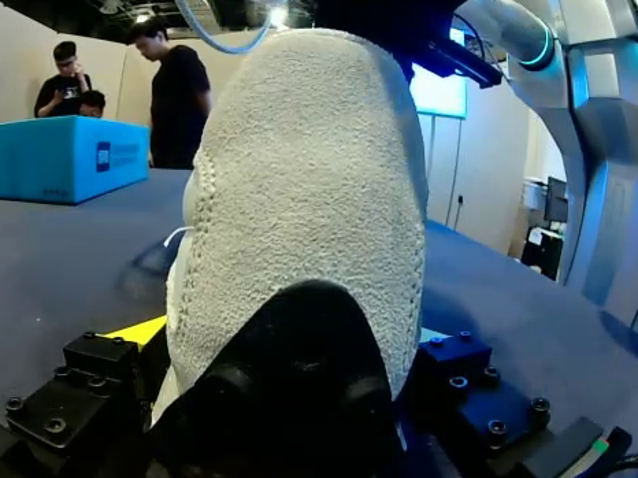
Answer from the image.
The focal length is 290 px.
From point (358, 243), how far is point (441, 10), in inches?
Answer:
approx. 4.0 in
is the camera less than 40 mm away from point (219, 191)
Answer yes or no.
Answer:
no
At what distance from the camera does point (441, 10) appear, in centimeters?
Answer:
approx. 8.3 cm
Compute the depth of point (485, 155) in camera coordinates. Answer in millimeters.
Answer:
approx. 2259 mm
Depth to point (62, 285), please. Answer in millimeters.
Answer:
approx. 142 mm
